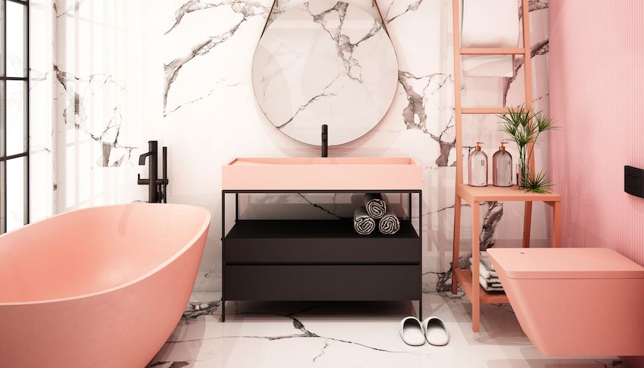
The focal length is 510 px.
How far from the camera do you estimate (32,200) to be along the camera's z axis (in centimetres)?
294

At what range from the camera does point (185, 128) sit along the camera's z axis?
3039 mm

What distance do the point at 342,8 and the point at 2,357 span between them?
2.35 m

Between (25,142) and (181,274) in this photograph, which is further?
(25,142)

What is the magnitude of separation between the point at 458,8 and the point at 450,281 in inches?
63.0

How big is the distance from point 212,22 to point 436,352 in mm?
2179

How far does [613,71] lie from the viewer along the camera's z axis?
2146mm

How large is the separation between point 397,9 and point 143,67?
5.03ft

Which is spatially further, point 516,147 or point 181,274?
point 516,147

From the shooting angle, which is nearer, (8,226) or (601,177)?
(601,177)

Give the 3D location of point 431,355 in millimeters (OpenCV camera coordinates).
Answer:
(494, 770, 2278)

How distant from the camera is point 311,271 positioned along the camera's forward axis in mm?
2599

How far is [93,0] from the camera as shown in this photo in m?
2.97

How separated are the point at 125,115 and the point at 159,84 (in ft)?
0.91

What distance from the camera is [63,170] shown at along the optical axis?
9.95 feet

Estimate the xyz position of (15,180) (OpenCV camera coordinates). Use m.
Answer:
(-1.65, -0.02, 2.78)

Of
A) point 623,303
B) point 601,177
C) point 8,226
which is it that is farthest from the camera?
point 8,226

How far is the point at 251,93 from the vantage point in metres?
3.00

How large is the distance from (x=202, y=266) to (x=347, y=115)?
50.0 inches

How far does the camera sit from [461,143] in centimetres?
278

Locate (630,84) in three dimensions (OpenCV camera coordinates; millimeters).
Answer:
(1256, -407, 2024)

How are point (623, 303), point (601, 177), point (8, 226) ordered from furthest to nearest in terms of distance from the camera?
point (8, 226) > point (601, 177) > point (623, 303)

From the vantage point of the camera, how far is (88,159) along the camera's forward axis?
10.0 feet
